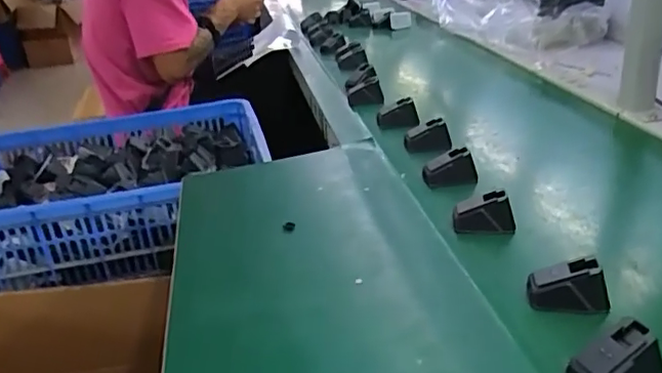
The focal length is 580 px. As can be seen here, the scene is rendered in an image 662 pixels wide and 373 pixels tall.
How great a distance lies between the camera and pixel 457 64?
4.836ft

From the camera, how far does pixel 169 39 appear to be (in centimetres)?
141.3

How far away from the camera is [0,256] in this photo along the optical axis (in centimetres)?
93.7

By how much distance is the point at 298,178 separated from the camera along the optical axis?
0.81 metres

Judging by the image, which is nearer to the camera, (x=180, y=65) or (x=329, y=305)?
(x=329, y=305)

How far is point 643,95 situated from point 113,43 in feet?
4.00

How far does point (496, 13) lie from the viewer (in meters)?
1.32

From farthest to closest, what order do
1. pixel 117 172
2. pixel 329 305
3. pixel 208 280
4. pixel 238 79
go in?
pixel 238 79, pixel 117 172, pixel 208 280, pixel 329 305

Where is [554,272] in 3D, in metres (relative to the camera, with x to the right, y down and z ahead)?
(0.204, 0.078, 0.530)

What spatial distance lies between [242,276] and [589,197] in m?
0.59

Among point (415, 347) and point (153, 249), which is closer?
point (415, 347)

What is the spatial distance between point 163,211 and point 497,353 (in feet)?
2.10

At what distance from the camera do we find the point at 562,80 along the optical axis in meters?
1.08

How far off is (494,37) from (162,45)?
0.79 m

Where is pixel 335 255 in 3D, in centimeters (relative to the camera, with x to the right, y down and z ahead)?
(0.5, 7.6, 64.1)

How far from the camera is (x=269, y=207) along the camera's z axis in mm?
735

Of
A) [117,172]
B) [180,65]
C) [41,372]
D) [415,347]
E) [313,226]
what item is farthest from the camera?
[180,65]

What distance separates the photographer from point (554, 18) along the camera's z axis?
4.178 feet

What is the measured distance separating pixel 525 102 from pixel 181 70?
0.82 meters

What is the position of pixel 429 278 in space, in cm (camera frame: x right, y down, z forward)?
(9.6, 8.9, 56.5)

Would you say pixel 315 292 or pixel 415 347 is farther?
pixel 315 292

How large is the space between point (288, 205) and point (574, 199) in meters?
0.49

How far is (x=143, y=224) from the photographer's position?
956 mm
